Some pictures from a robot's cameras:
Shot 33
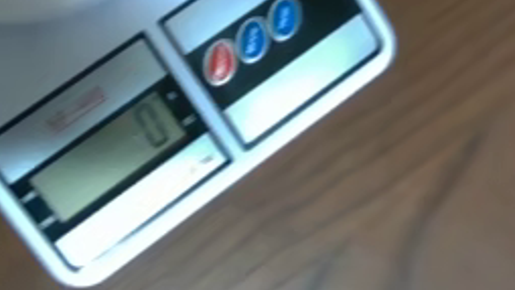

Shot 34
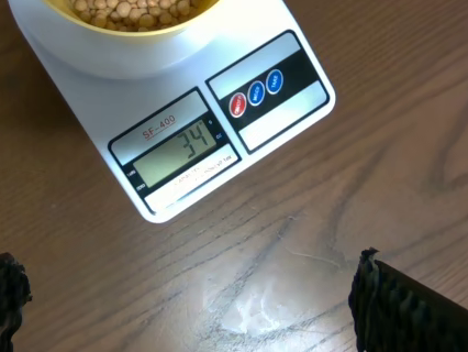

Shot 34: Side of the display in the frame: left.
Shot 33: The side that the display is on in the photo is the left.
